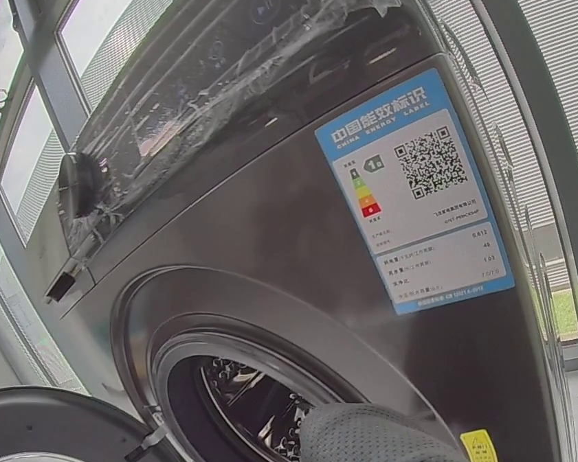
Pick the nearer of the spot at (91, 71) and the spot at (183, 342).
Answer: spot at (183, 342)
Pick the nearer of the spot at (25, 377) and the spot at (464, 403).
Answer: spot at (464, 403)
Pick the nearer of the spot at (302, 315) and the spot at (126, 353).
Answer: spot at (302, 315)
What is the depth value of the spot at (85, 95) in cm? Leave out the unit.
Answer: 153.7
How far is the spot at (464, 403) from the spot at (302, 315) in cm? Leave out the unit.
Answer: 12.1
